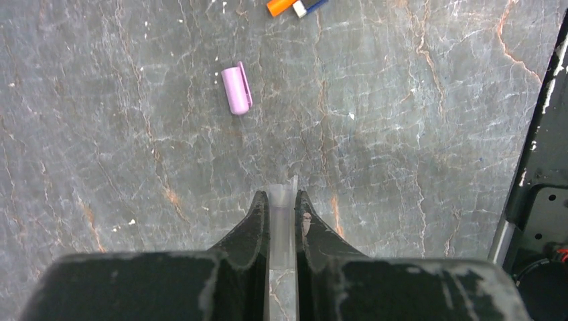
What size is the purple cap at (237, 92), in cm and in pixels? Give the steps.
True size ≈ 4.0 cm
Opposite edges: (231, 67), (243, 113)
Size in pixels = sqrt((243 - 231)^2 + (113 - 67)^2) = 48 px
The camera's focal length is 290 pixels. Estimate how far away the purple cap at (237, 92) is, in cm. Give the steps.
Distance = focal length * true size / size in pixels = 290 * 4.0 / 48 = 24.2 cm
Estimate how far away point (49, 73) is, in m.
0.279
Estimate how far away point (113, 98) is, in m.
0.281
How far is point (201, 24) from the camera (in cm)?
25.9
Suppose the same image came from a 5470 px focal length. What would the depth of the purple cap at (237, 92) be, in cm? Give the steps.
Distance = focal length * true size / size in pixels = 5470 * 4.0 / 48 = 455.8 cm
